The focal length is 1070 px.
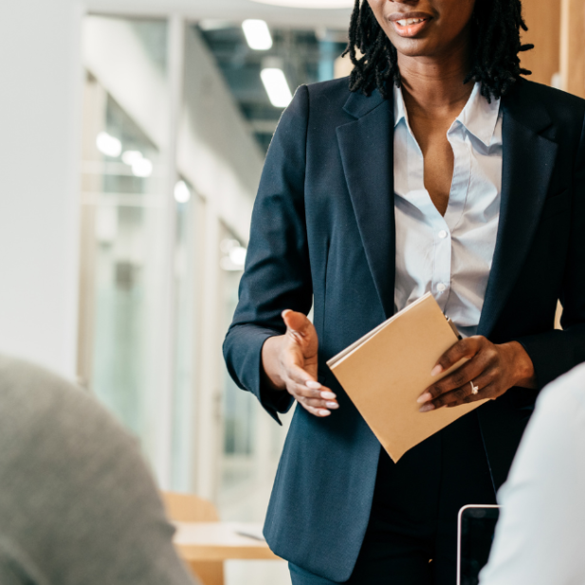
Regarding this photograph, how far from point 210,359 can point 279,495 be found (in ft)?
10.2

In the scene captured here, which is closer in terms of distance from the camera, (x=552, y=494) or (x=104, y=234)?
(x=552, y=494)

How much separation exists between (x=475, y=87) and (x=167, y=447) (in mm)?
2920

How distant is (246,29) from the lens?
4375 millimetres

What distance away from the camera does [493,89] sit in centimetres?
165

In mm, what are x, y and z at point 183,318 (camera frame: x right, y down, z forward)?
(-451, 106, 4446)

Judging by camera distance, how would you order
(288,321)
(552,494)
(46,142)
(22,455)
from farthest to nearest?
(46,142), (288,321), (552,494), (22,455)

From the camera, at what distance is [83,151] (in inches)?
167

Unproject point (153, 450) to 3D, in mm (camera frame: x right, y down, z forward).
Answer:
(-558, 634, 4319)

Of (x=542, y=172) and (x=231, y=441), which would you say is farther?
(x=231, y=441)

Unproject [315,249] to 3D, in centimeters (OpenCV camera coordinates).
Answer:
(3, -6, 160)

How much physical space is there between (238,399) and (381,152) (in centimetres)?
332

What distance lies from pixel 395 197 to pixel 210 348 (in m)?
3.12

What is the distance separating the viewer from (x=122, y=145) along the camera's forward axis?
4.31 m

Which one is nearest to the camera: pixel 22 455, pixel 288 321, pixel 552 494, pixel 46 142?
pixel 22 455

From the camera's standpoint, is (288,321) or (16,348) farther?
(16,348)

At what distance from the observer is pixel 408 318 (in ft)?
4.33

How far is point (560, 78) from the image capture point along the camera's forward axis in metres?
3.08

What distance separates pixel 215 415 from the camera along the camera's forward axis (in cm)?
464

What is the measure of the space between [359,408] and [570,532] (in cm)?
66

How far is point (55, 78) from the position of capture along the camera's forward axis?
13.7 ft

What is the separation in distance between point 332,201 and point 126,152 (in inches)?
113

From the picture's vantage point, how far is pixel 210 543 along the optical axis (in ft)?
9.87
